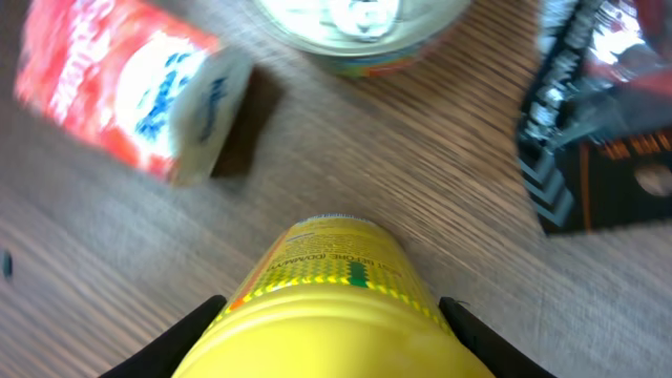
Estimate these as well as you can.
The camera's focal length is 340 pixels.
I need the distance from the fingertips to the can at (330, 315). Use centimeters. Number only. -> 4.1
